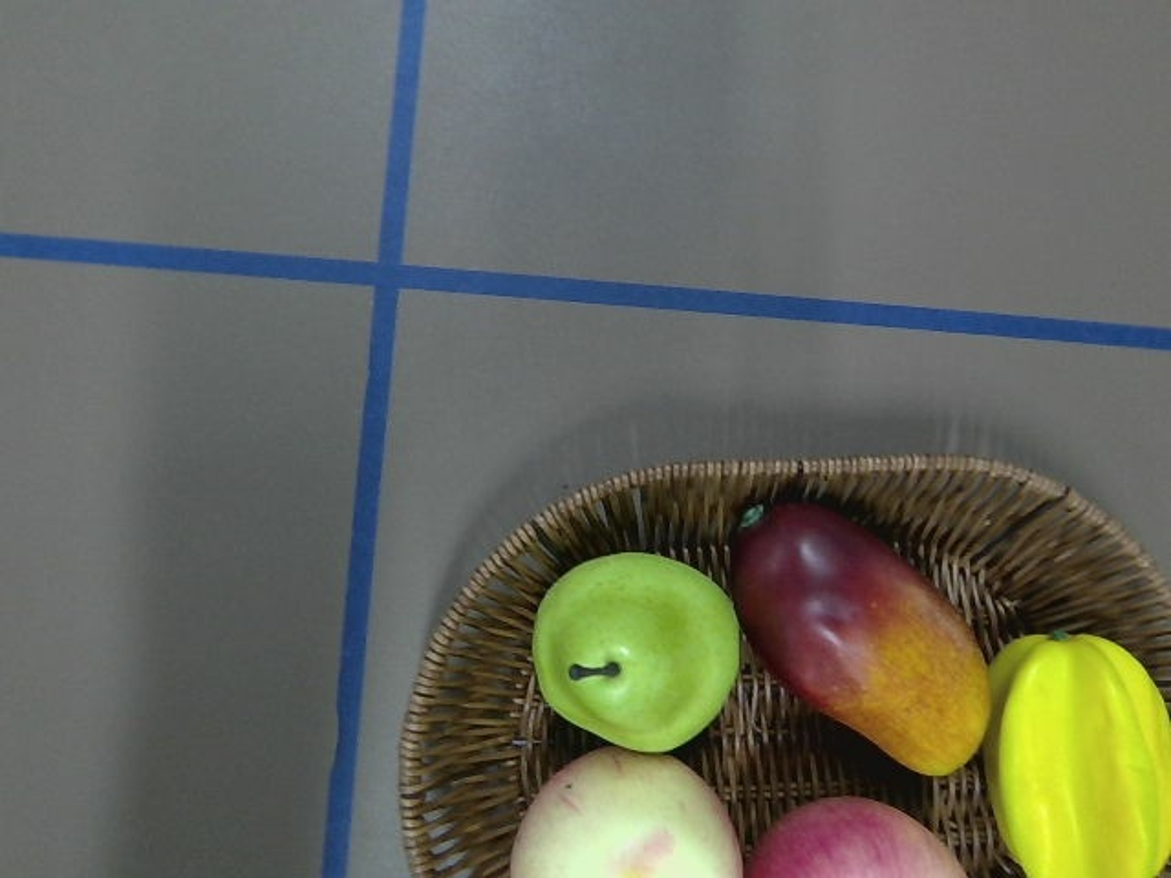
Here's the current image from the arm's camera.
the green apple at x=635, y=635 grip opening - 2.9 inches
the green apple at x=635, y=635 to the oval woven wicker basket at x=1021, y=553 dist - 6.6 inches
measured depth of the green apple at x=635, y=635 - 11.3 inches
